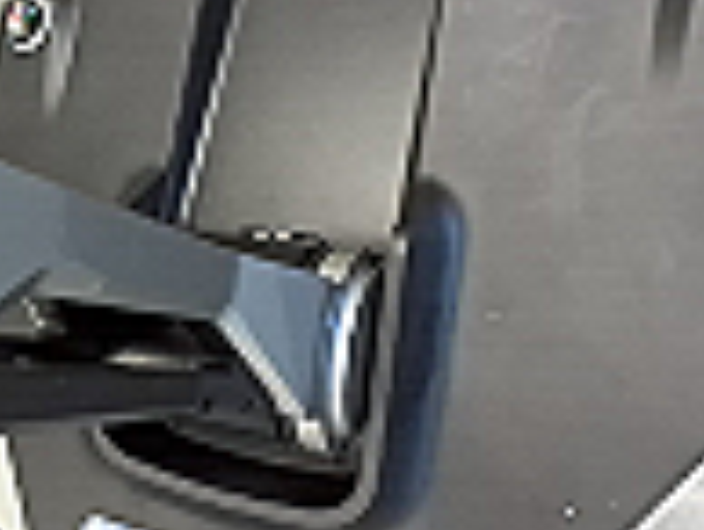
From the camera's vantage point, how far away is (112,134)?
0.517 metres

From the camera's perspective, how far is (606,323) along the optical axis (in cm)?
38.8

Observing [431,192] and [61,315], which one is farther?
[431,192]

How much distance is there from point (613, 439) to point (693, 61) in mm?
215

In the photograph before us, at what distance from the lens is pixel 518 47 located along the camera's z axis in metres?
0.428

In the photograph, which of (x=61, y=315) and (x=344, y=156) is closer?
(x=61, y=315)

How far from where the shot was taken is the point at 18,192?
0.171 m

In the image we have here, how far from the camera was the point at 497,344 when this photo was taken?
39.8 centimetres

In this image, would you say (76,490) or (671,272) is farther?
(76,490)

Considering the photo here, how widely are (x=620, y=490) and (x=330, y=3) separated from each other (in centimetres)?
39.9

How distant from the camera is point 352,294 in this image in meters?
0.356

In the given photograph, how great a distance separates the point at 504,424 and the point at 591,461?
47 mm

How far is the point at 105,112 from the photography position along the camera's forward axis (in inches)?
20.59

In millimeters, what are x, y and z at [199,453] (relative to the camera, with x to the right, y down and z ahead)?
(-111, 138, 466)

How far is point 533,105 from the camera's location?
0.419 meters

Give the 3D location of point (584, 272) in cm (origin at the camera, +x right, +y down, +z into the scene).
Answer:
(12.9, 0.4, 39.6)

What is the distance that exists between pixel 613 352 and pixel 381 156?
0.651 ft
